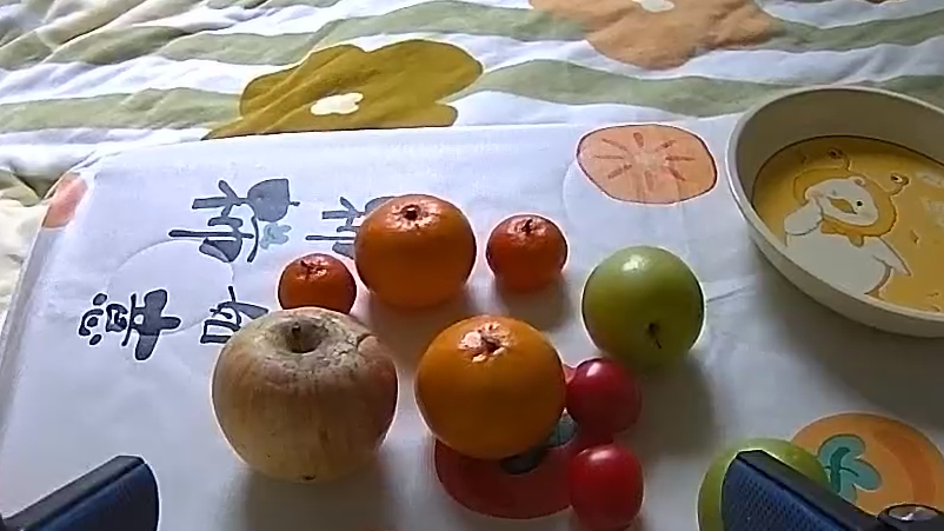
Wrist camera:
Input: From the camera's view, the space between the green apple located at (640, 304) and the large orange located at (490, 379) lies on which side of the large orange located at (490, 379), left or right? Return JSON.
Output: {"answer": "right"}
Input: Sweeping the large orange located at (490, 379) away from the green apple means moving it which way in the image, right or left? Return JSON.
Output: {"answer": "left"}
